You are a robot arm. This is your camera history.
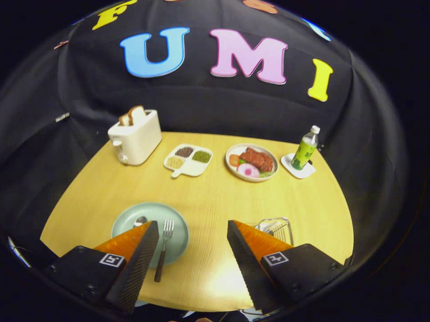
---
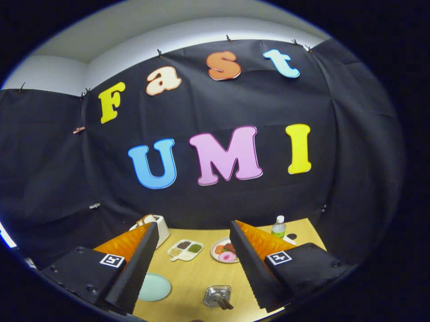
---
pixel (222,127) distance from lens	779 mm
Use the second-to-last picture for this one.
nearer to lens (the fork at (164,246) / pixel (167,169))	the fork at (164,246)
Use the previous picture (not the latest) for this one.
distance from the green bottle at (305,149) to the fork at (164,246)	548 mm
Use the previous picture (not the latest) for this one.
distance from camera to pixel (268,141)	734 mm
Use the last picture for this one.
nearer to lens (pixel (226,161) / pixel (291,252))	pixel (291,252)
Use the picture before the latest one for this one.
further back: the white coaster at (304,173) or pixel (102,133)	pixel (102,133)
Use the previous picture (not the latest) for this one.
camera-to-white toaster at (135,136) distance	442 mm
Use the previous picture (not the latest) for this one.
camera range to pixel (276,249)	83 mm
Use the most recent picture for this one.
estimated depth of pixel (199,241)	688 mm
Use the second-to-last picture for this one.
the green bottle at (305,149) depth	452 mm
